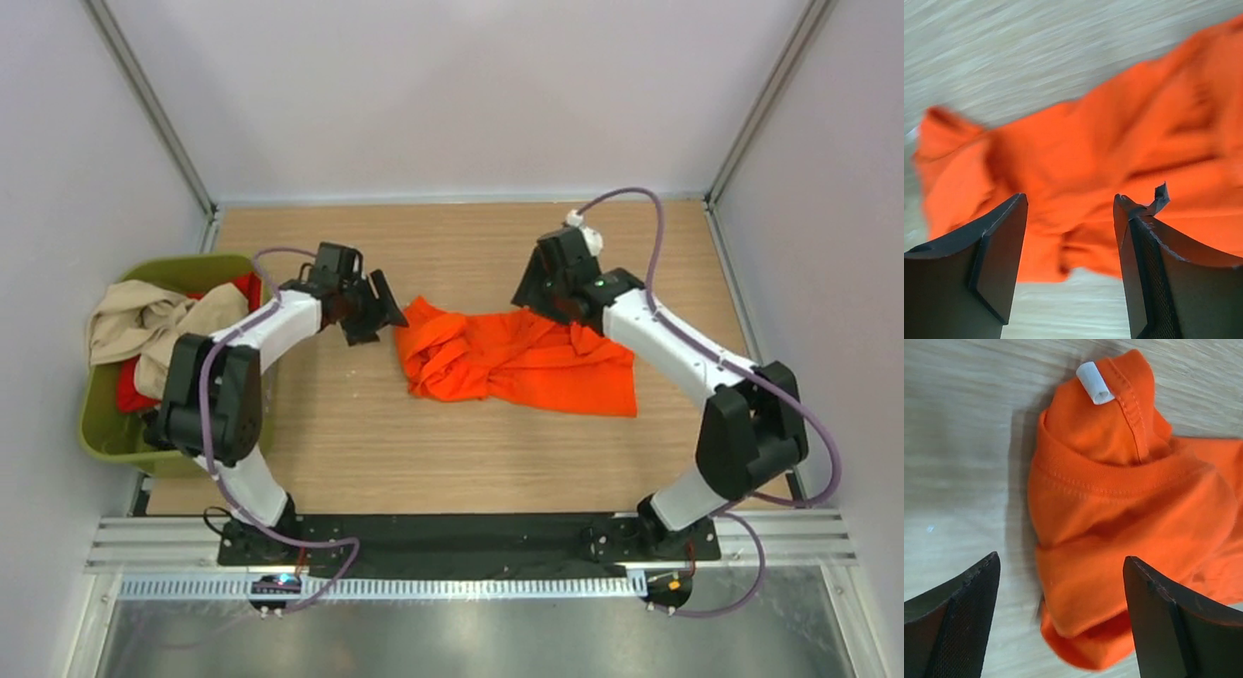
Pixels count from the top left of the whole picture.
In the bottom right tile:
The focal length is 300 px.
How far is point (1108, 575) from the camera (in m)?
0.185
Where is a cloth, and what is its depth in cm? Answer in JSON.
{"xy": [1131, 514], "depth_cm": 19.0}
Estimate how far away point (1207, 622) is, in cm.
6.3
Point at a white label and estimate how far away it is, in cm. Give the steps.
Pixel: (1094, 382)
Edge pixels: (1082, 364), (1105, 403)
Size in pixels = √((1105 − 1082)² + (403 − 364)²) = 45 px
Actual size ≈ 2.4 cm
Distance from the camera = focal length × actual size / size in pixels = 300 × 2.4 / 45 = 16.0 cm
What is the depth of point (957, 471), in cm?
16.5
